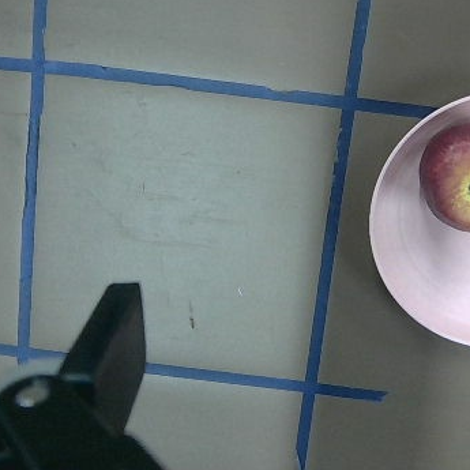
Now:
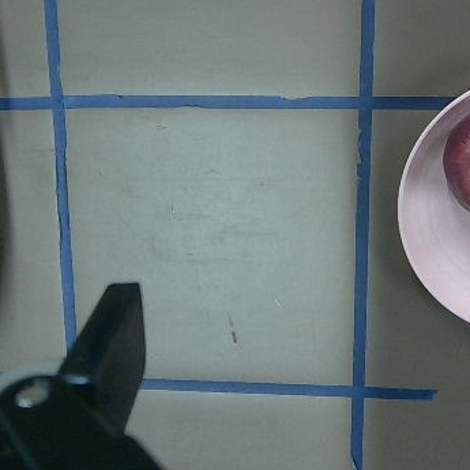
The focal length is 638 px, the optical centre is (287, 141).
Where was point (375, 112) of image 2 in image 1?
[357, 113]
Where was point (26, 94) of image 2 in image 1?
[6, 54]
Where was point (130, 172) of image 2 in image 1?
[105, 146]
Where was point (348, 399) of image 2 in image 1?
[299, 394]
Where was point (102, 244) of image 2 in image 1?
[68, 216]
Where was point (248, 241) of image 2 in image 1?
[217, 228]
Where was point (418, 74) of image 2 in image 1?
[404, 80]
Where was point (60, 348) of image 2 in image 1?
[13, 318]
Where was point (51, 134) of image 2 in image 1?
[27, 98]
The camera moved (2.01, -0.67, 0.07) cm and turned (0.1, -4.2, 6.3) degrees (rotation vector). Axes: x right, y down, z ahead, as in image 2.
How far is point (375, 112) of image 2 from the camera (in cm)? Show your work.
Same point in image 1: (357, 113)
Lens distortion: small
Corrected for the turn = (357, 113) rotated by (-0.1, 4.2, -6.3) degrees = (401, 104)
Parallax in x = 401 - 375 = 26 px
Pixels from centre = 401 - 287 = 114 px
Depth = (focal length · move right - pixels from centre · move ahead) / parallax = (638 · 2.01 - 114 · 0.07) / 26 = (1282.38 - 7.98) / 26 = 1274.4 / 26 = 49.0 cm
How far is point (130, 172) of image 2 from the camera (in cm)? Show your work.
Same point in image 1: (105, 146)
Lens distortion: small
Corrected for the turn = (105, 146) rotated by (-0.1, 4.2, -6.3) degrees = (156, 164)
Parallax in x = 156 - 130 = 26 px
Pixels from centre = 156 - 287 = -131 px
Depth = (focal length · move right - pixels from centre · move ahead) / parallax = (638 · 2.01 - (-131) · 0.07) / 26 = (1282.38 - (-9.17)) / 26 = 1291.55 / 26 = 49.7 cm
